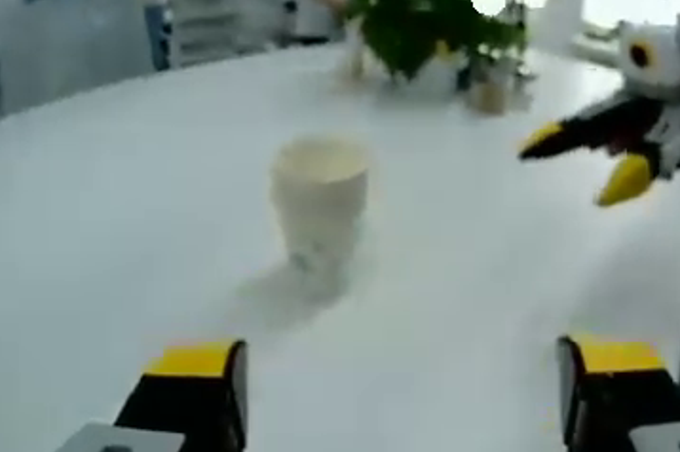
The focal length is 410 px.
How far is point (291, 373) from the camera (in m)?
0.254
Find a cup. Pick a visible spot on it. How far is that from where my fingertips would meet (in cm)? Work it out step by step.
Where the fingertips would meet: pixel (384, 325), depth ≈ 12.4 cm
Cup: pixel (321, 188), depth ≈ 27.5 cm
Forward = object depth - fingertip depth = 27.5 - 12.4 = 15.1 cm
Right of the fingertips ≈ -4.6 cm
Down from the fingertips ≈ -3.7 cm
Distance = √(forward² + right² + down²) = √(15.1² + (-4.6)² + (-3.7)²) = 16.2 cm
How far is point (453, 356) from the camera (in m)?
0.282
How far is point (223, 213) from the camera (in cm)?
41.9
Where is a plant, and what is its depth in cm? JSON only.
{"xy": [418, 16], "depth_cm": 72.0}
